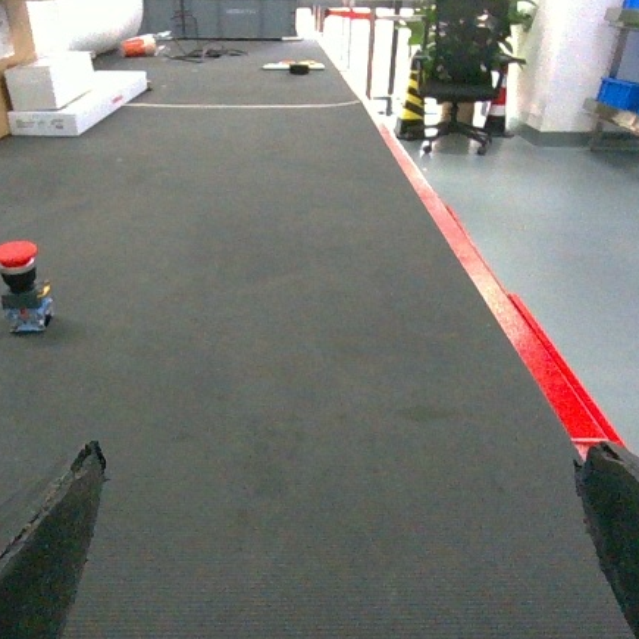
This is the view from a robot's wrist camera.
Please report the distance between the fingertips and the red edge strip. (in mm)
Answer: 419 millimeters
